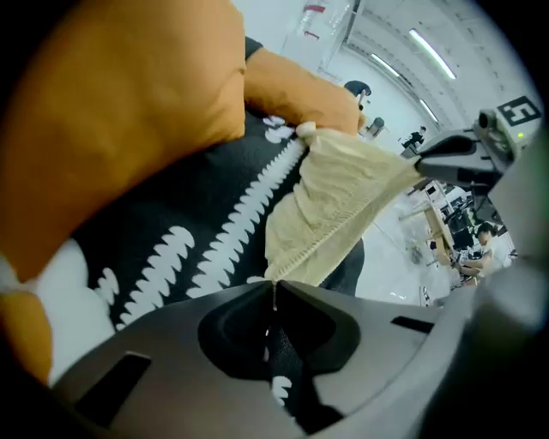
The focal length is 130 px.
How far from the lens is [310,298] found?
0.07m

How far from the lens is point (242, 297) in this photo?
74mm

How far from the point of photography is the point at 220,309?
0.06 metres

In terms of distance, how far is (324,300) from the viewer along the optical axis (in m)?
0.07

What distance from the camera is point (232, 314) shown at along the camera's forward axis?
0.06 meters

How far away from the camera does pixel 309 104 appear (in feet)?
1.06

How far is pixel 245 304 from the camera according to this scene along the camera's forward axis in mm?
72

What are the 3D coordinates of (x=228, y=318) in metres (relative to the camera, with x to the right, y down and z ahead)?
(-0.025, 0.055, 0.059)

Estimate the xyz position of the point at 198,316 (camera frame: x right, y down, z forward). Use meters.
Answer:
(-0.037, 0.048, 0.049)

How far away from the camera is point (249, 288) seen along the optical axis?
0.09 meters

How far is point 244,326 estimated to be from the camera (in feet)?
0.23
